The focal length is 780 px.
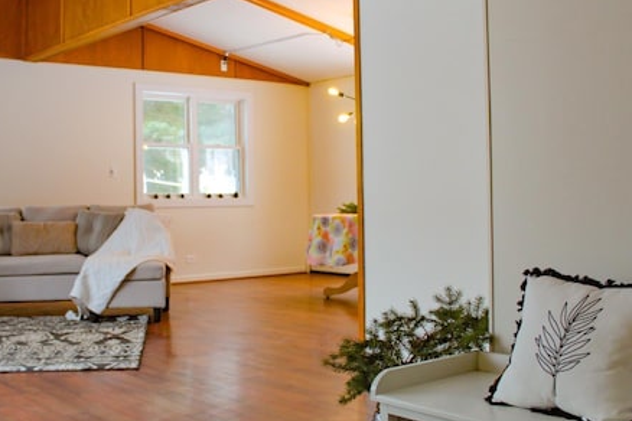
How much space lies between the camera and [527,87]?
2130 millimetres

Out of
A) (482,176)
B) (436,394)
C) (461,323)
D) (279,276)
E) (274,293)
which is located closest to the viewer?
(436,394)

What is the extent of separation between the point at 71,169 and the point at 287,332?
12.2ft

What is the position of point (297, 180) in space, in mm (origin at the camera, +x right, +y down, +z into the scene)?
(-233, -377, 9876)

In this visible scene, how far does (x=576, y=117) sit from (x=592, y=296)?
1.60 feet

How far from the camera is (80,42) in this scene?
6720 mm

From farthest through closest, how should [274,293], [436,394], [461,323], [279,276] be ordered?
[279,276] → [274,293] → [461,323] → [436,394]

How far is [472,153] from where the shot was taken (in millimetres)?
3222

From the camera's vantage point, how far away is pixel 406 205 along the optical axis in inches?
137

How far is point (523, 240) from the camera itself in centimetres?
215

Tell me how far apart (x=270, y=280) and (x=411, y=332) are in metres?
6.78

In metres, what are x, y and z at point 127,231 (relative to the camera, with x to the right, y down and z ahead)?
(-1.59, 0.18, 6.46)

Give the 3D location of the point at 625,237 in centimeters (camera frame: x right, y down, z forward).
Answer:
(76, 6, 196)

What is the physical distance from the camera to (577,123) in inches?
80.0

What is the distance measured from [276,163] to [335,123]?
89 cm

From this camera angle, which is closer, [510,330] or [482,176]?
[510,330]

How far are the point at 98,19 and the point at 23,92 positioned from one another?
1.92m

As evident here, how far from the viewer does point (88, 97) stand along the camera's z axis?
321 inches

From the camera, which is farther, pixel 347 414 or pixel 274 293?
pixel 274 293

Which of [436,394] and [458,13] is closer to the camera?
[436,394]

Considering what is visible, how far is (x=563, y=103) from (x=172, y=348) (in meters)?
3.46

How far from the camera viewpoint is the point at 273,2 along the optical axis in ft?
23.9

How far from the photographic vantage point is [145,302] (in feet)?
19.6
